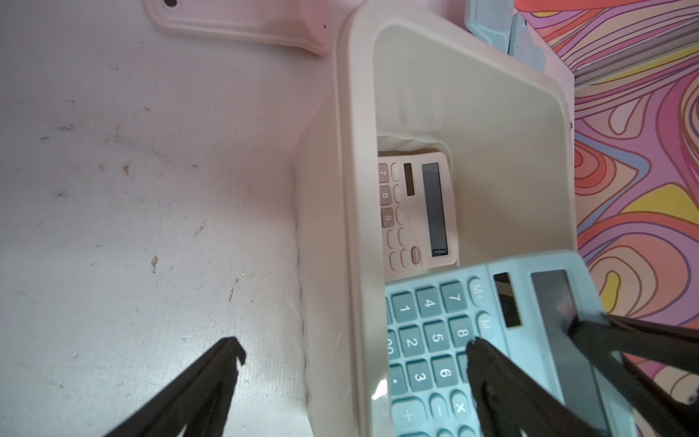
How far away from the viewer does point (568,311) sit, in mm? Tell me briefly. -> From the viewpoint of this photo, point (568,311) is 167 millimetres away.
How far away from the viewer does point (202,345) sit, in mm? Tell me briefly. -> From the viewpoint of this photo, point (202,345) is 185 millimetres away.
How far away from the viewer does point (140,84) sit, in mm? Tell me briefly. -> From the viewpoint of this photo, point (140,84) is 169 millimetres away.
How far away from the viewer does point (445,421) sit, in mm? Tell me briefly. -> From the viewpoint of this photo, point (445,421) is 156 millimetres away.
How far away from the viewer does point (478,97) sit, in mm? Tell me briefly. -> From the viewpoint of this photo, point (478,97) is 191 millimetres away.
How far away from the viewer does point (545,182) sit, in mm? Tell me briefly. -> From the viewpoint of this photo, point (545,182) is 207 millimetres away.
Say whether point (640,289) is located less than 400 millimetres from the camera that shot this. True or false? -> False
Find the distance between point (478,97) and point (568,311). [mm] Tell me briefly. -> The segment joining point (478,97) and point (568,311) has a length of 157 millimetres.
